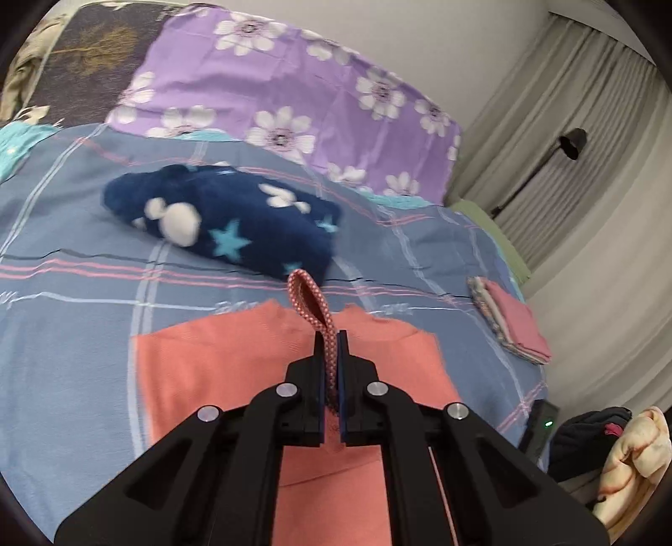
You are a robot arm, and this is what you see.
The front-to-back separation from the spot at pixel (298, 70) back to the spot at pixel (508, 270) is 19.2 centimeters.
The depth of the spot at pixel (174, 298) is 25.3 centimeters.
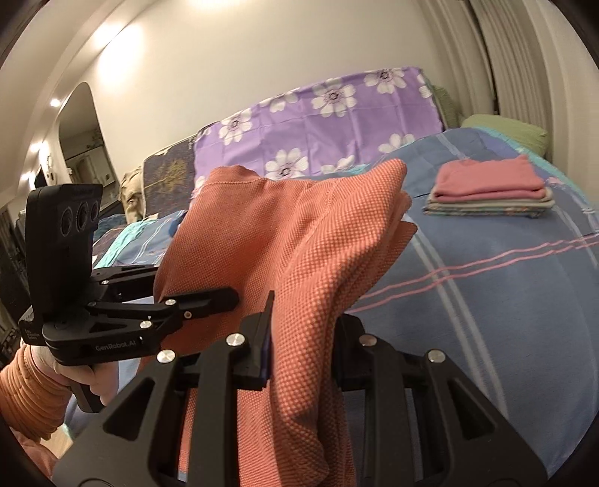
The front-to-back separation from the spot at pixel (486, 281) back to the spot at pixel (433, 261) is 5.3 centimeters.
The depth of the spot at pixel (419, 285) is 23.2 centimeters.
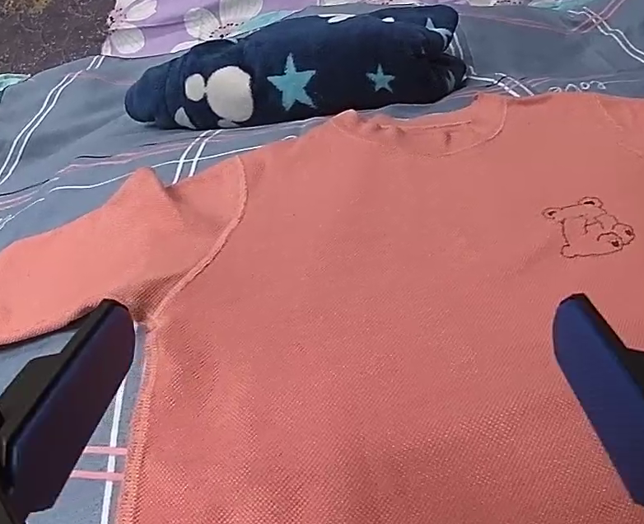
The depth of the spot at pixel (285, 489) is 19.9 centimeters.
